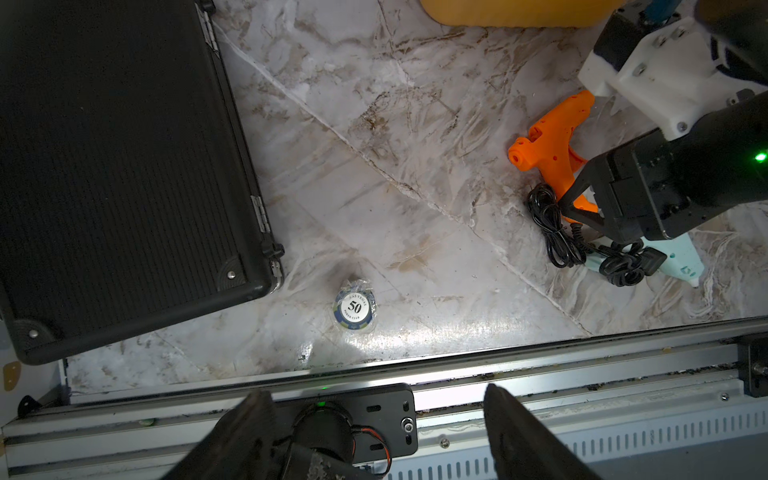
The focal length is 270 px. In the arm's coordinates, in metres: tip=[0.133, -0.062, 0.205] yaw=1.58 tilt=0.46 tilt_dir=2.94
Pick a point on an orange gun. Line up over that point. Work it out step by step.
Orange gun: pixel (542, 152)
Where the gripper would land: (362, 304)
Error right in the image: about 0.189 m
Error up in the image: about 0.141 m
Image right, in the arm's axes = (cos(yaw), sin(yaw)) = (cos(1.58), sin(1.58)) = (-0.009, 1.000)
Image up, in the arm's axes = (-sin(yaw), cos(yaw)) = (-1.000, -0.009)
Move = error right * image right + error up * image up = 0.189 * (-0.009, 1.000) + 0.141 * (-1.000, -0.009) = (-0.143, 0.188) m
New position = tip + move = (0.133, -0.062) + (-0.143, 0.188) = (-0.010, 0.126) m
Length of the move = sqrt((-0.143)^2 + 0.188^2) = 0.236 m
Lined up already (within 0.02 m)? 0.236 >= 0.02, so no
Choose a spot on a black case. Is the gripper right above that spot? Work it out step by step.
Black case: pixel (137, 242)
Where the gripper would land: (362, 304)
Error right in the image: about -0.178 m
Error up in the image: about 0.056 m
Image right, in the arm's axes = (cos(yaw), sin(yaw)) = (cos(1.58), sin(1.58)) = (-0.009, 1.000)
Image up, in the arm's axes = (-sin(yaw), cos(yaw)) = (-1.000, -0.009)
Move = error right * image right + error up * image up = -0.178 * (-0.009, 1.000) + 0.056 * (-1.000, -0.009) = (-0.054, -0.179) m
New position = tip + move = (0.133, -0.062) + (-0.054, -0.179) = (0.079, -0.241) m
Length of the move = sqrt((-0.054)^2 + (-0.179)^2) = 0.187 m
Lined up (within 0.02 m)? 0.187 >= 0.02, so no
